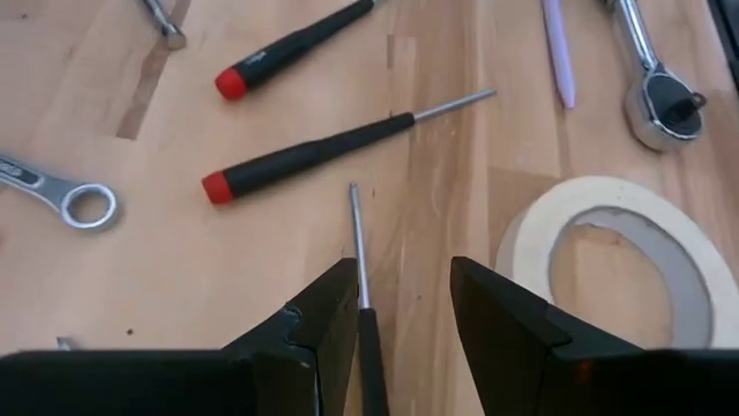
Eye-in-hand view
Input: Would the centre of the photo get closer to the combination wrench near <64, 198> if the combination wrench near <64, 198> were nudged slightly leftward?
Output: No
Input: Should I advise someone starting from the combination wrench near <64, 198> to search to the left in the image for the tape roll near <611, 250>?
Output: No
